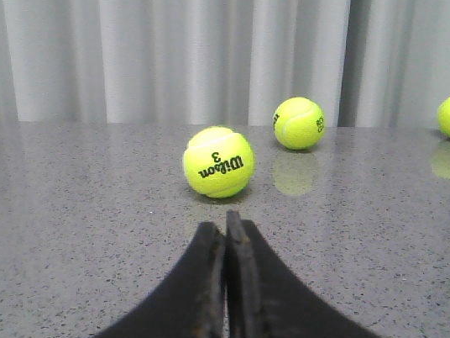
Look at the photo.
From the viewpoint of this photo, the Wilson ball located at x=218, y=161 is 36.4 cm away.
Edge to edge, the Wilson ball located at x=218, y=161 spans 6.6 cm.
